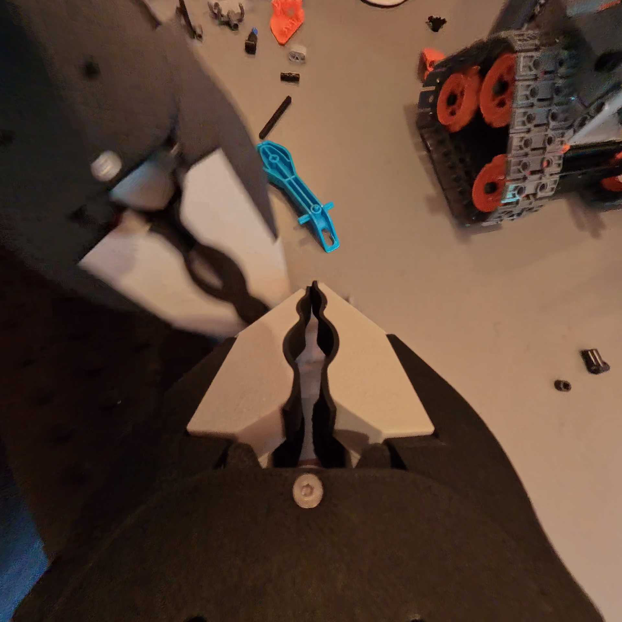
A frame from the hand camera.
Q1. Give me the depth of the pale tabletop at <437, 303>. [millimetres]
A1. Approx. 182 mm

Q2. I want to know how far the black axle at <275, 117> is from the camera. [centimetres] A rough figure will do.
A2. Approx. 21 cm

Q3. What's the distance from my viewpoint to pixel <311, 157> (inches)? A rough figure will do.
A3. Approx. 8 in

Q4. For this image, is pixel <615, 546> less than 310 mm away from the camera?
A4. Yes

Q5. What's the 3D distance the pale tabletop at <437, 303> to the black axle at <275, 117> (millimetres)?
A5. Approx. 189 mm

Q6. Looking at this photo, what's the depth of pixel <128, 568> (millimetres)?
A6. Approx. 40 mm

